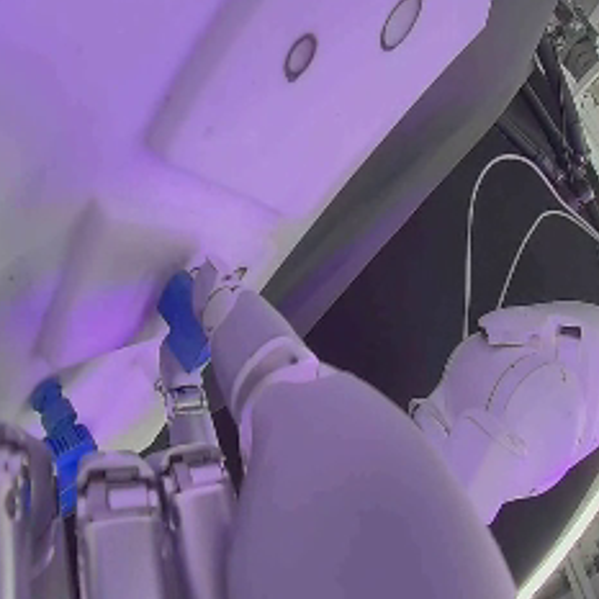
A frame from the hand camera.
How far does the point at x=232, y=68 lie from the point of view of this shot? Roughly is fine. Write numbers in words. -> eighty-four millimetres
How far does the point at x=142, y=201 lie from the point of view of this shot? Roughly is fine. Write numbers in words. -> ninety-nine millimetres
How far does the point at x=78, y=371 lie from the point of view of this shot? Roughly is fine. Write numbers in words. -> one hundred twenty-eight millimetres
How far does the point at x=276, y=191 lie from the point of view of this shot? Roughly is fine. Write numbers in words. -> one hundred forty-nine millimetres
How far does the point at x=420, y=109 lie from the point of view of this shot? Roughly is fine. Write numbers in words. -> two hundred forty-one millimetres
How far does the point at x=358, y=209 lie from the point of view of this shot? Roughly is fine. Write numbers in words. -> three hundred twenty-four millimetres
